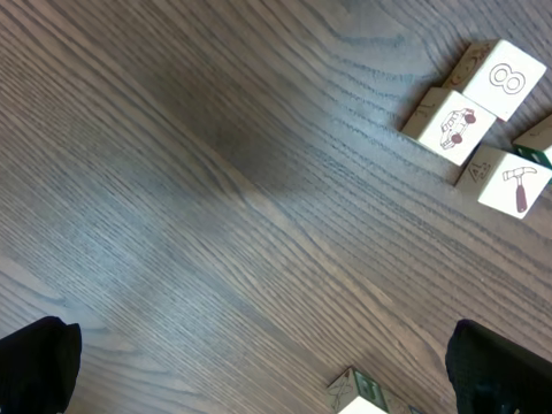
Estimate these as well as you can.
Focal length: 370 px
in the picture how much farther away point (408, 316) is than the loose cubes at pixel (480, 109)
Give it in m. 0.079 metres
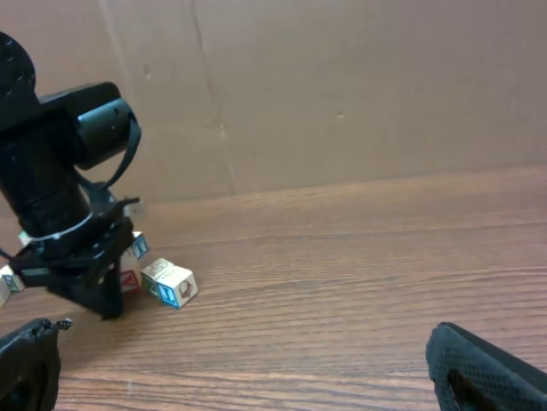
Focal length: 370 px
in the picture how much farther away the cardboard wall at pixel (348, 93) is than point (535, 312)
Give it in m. 0.239 metres
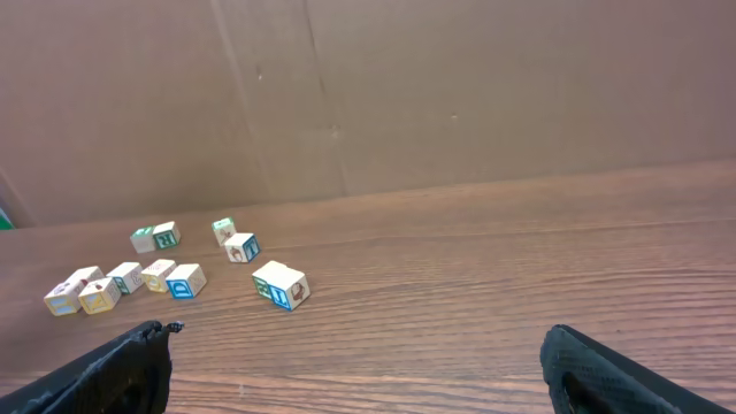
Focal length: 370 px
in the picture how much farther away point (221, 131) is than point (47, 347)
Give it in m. 0.230 metres
